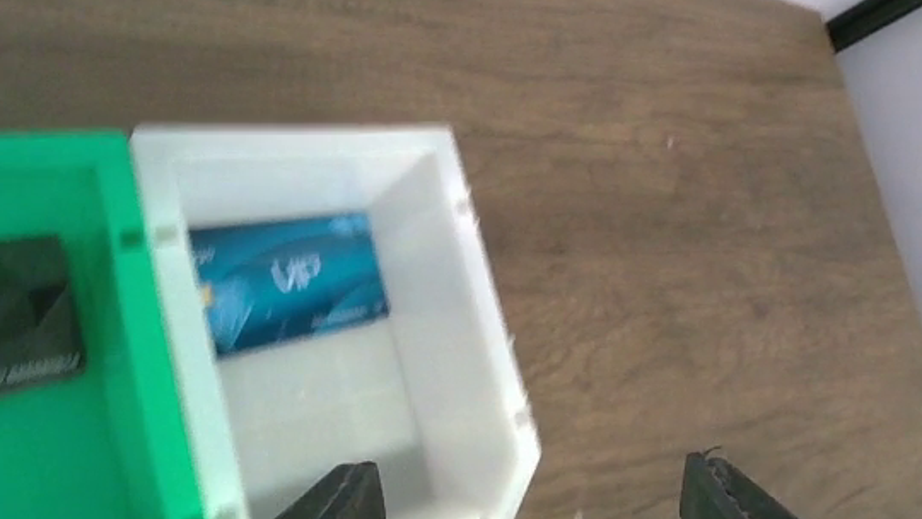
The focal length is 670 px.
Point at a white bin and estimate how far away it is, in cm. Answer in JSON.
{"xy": [414, 391], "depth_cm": 31.8}
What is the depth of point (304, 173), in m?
0.26
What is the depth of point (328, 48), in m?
0.35
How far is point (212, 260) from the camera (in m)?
0.28
